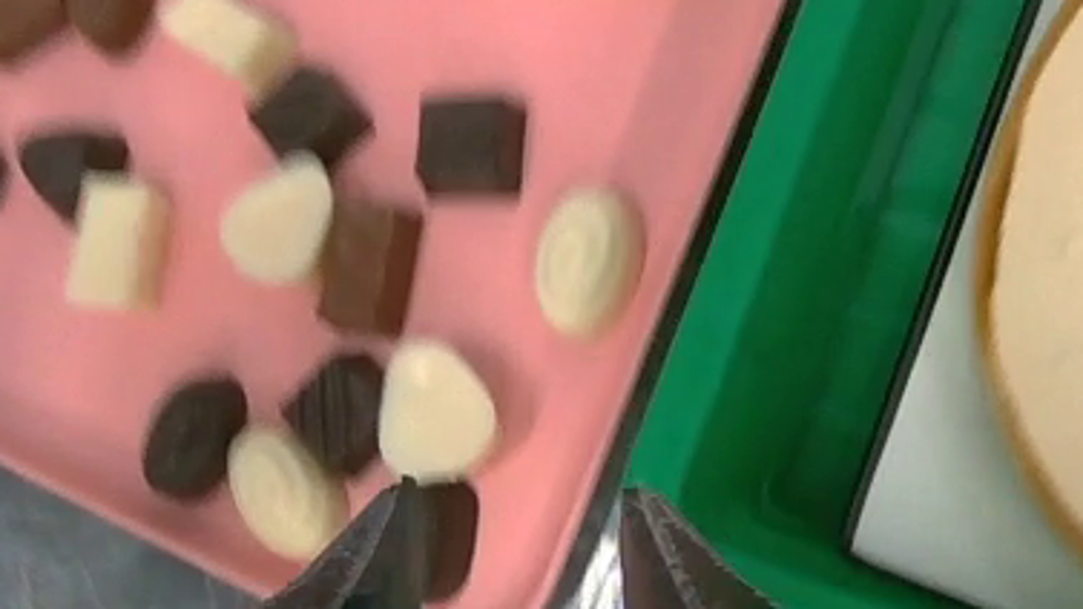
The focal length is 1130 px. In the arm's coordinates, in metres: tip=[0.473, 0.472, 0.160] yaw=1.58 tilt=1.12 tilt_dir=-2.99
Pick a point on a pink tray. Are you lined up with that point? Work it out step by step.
Pink tray: pixel (633, 53)
Where the gripper would land if lowered vertically: (682, 564)
Offset right in the image ≈ -0.007 m
Offset up in the image ≈ 0.131 m
Image right, in the arm's axes = (cos(yaw), sin(yaw)) = (cos(1.58), sin(1.58)) = (-0.009, 1.000)
Image up, in the arm's axes = (-sin(yaw), cos(yaw)) = (-1.000, -0.009)
Move = offset right · image right + offset up · image up = -0.007 · (-0.009, 1.000) + 0.131 · (-1.000, -0.009) = (-0.131, -0.008) m
Goal = tip + move = (0.473, 0.472) + (-0.131, -0.008) = (0.342, 0.464) m
Length of the move = √((-0.131)² + (-0.008)²) = 0.131 m
Lined up (within 0.02 m)? 0.131 ≥ 0.02, so no
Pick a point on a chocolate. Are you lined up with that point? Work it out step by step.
Chocolate: pixel (472, 139)
Where the gripper would land if lowered vertically: (682, 564)
Offset right in the image ≈ -0.046 m
Offset up in the image ≈ 0.106 m
Image right, in the arm's axes = (cos(yaw), sin(yaw)) = (cos(1.58), sin(1.58)) = (-0.009, 1.000)
Image up, in the arm's axes = (-sin(yaw), cos(yaw)) = (-1.000, -0.009)
Move = offset right · image right + offset up · image up = -0.046 · (-0.009, 1.000) + 0.106 · (-1.000, -0.009) = (-0.106, -0.047) m
Goal = tip + move = (0.473, 0.472) + (-0.106, -0.047) = (0.367, 0.425) m
Length of the move = √((-0.106)² + (-0.047)²) = 0.116 m
Lined up (within 0.02 m)? 0.116 ≥ 0.02, so no
